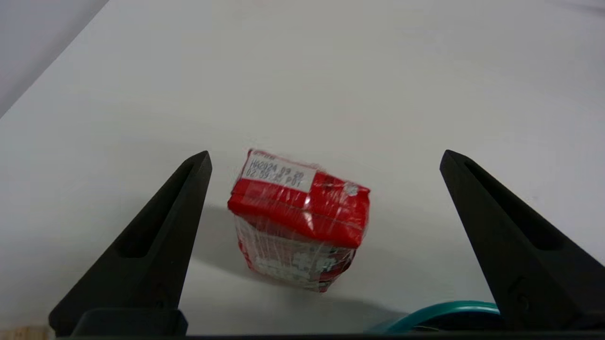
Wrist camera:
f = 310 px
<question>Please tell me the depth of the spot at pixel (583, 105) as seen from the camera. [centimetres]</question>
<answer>Approximately 24 centimetres.</answer>
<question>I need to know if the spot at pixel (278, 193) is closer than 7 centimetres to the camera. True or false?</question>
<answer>False.</answer>
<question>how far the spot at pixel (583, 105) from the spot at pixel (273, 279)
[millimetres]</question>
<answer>Approximately 274 millimetres.</answer>
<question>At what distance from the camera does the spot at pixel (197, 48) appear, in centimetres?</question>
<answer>Approximately 26 centimetres.</answer>
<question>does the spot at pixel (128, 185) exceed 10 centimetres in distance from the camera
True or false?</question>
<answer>True.</answer>
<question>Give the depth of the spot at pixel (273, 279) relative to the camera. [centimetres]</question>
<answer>Approximately 18 centimetres.</answer>
